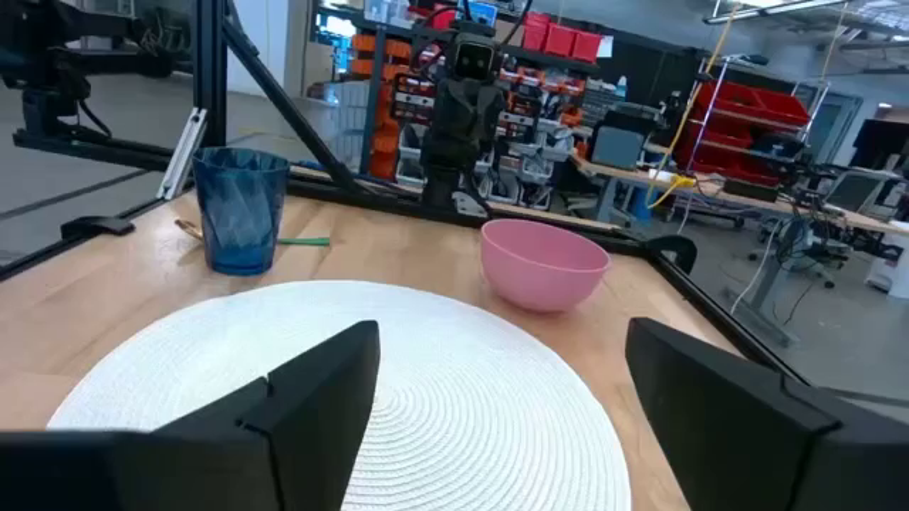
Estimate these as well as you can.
Tell me how much farther the gripper must advance to line up with the blue cup at (242, 175).
Approximately 32.9 centimetres.
L/R offset to the pink bowl at (534, 264) from the tips?
Should be 6.7 centimetres right.
What advance is still needed to bring the fingertips level with the pink bowl at (534, 264)?
The pink bowl at (534, 264): 33.2 centimetres.
Could you tell me how far to the left or right the blue cup at (242, 175) is from the fingers?
It's 21.0 centimetres left.
